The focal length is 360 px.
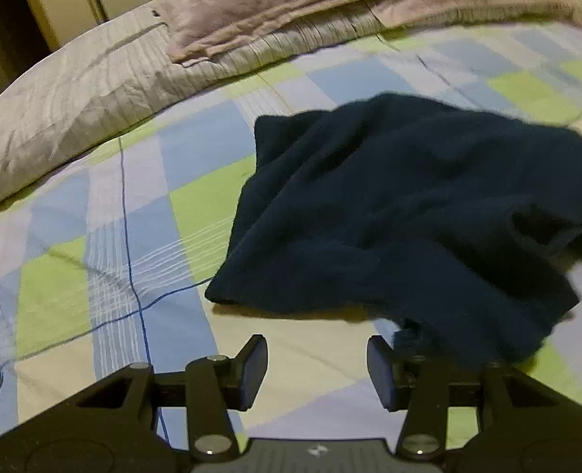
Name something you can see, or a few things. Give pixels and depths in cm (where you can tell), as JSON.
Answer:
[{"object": "checked bedspread", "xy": [181, 200], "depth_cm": 36.5}, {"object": "striped pillow", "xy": [63, 95], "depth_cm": 52.7}, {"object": "crumpled dark navy garment", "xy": [400, 218]}]

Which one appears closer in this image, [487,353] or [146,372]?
[146,372]

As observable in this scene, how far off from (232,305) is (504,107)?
0.44 m

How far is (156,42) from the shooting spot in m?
0.57

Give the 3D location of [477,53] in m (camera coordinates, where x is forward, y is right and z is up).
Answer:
(0.516, 0.337, 0.349)

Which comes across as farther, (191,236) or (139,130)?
(139,130)

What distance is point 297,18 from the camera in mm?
608

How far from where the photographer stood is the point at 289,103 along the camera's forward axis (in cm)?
45.8

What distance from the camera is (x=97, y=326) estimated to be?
0.927ft

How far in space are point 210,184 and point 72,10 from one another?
205.4cm

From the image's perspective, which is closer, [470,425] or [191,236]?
[470,425]

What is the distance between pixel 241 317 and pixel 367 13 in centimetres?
68.1

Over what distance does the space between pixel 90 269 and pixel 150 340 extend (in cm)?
12.3

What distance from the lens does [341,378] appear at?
0.745 ft

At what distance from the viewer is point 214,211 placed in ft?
1.14

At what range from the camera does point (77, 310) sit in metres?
0.30

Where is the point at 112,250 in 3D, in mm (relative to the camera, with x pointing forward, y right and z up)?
(338, -191, -13)

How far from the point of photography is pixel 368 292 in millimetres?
256
